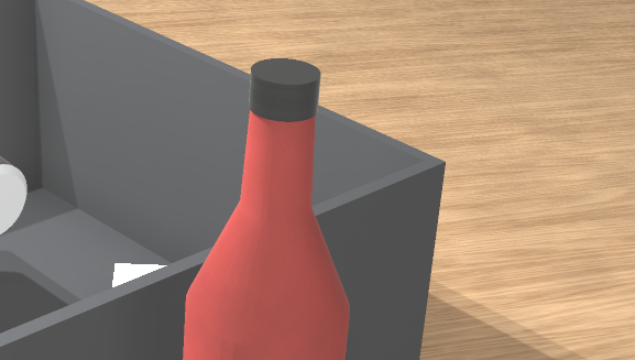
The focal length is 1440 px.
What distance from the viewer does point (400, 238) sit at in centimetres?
85.2

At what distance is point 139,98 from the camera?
103.3 centimetres

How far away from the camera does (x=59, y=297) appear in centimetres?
100.4

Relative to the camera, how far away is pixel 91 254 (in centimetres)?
106.1

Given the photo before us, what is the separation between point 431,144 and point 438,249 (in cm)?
19.7

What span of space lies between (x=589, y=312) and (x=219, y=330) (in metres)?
0.481

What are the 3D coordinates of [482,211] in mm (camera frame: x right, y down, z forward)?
(136, 26, 1183)

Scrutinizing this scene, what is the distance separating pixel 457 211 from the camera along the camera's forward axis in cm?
118.0

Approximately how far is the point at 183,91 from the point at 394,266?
0.226 m

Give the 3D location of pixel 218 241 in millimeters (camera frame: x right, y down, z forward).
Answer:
(-45, 28, 649)

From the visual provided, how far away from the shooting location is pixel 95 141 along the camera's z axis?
1.085 metres

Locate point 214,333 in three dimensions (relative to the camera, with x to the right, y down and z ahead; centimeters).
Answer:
(-4.6, 6.8, 63.7)

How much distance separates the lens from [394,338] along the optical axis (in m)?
0.888

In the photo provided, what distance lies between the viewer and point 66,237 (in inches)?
42.61

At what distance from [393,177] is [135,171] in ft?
0.943

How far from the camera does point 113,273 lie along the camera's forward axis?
3.411 feet

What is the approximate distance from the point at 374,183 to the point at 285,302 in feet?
0.675
